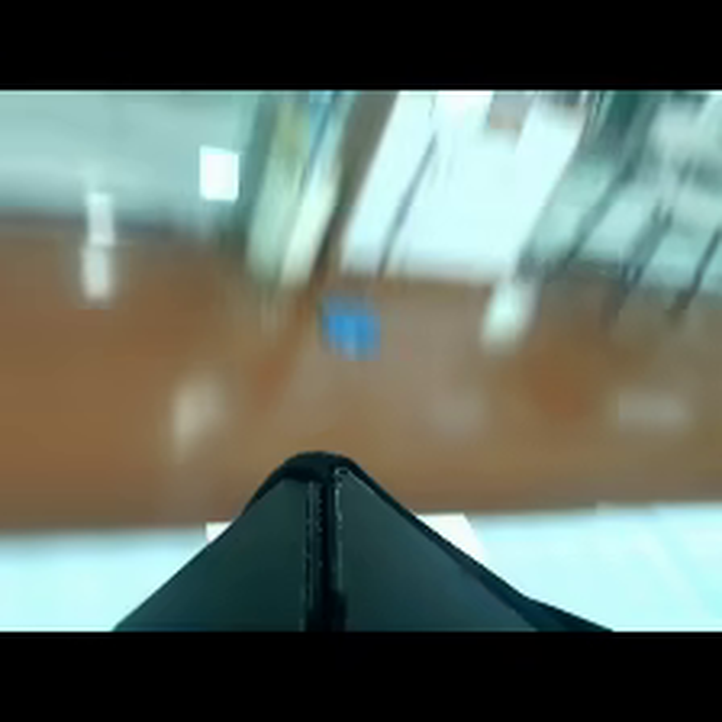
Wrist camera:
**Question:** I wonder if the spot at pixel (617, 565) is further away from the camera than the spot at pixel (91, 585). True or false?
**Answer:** True

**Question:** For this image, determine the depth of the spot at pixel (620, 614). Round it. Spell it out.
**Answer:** Ninety-seven centimetres

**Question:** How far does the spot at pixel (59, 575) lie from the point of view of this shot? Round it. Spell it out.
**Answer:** Seventy-two centimetres

